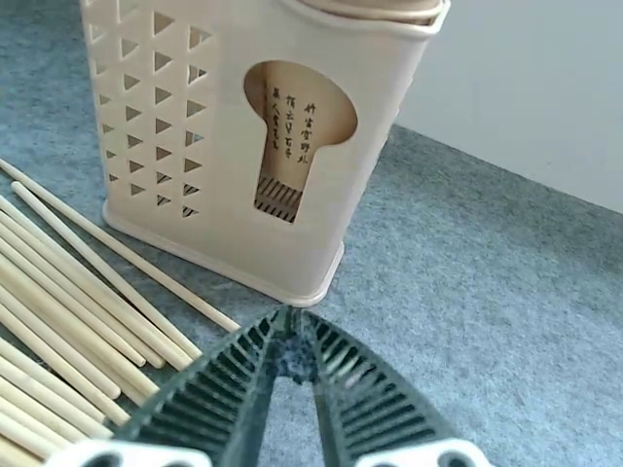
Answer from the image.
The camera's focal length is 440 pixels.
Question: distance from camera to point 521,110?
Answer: Looks like 40.7 centimeters.

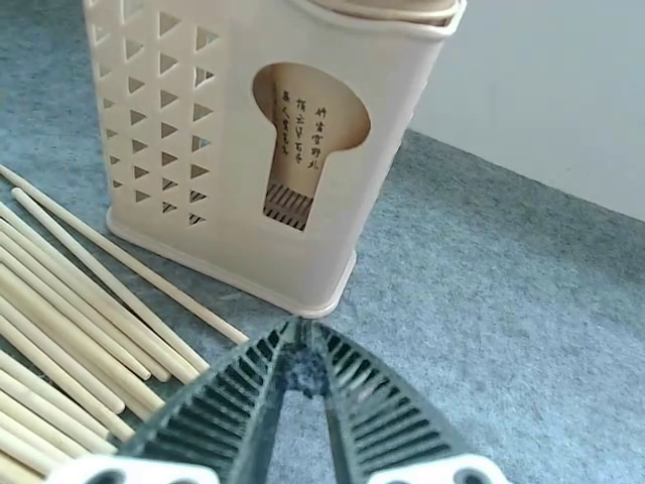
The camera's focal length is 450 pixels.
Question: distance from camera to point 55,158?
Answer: Looks like 29.0 centimeters.

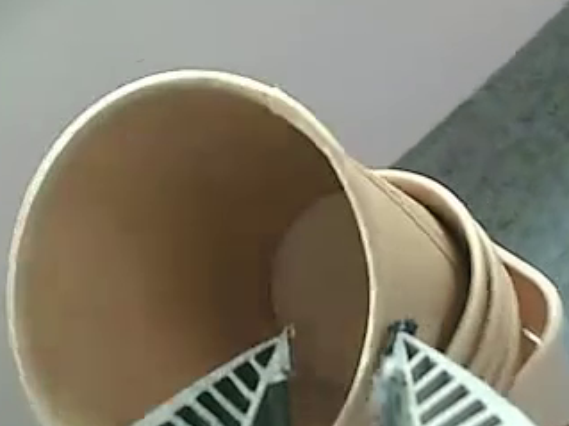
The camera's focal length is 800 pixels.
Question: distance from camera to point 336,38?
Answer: Looks like 44.6 centimeters.

